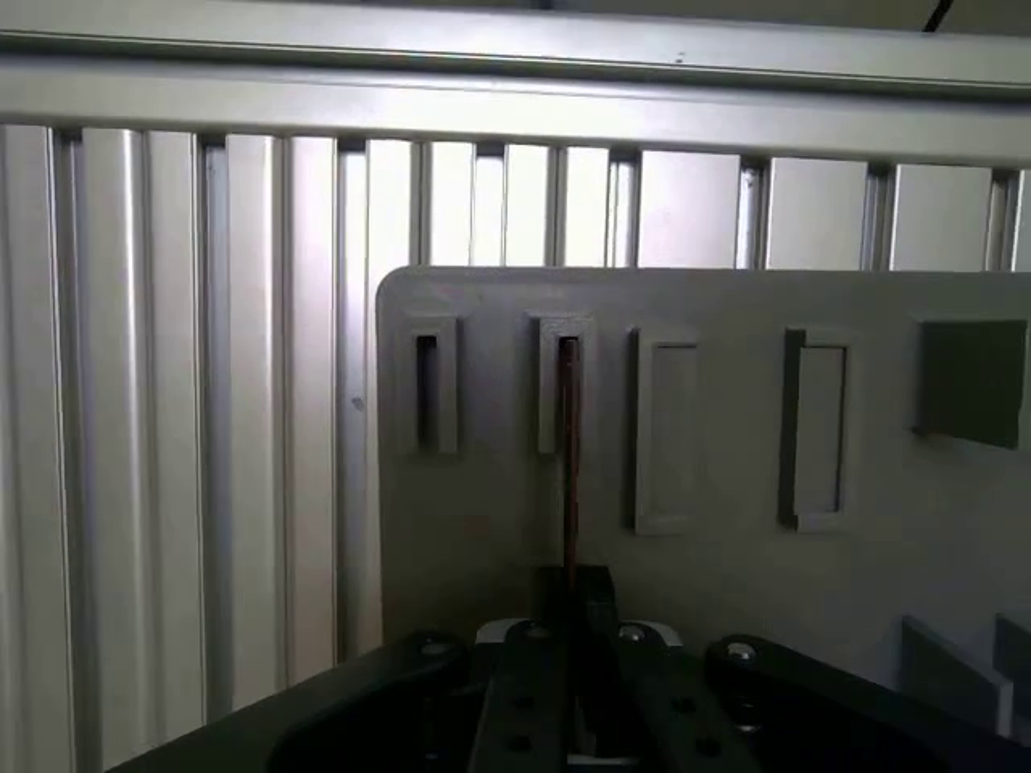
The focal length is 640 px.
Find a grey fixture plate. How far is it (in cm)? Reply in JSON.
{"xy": [919, 532], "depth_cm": 19.4}
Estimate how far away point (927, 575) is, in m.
0.195
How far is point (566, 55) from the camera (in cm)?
18.2
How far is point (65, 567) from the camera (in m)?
0.188
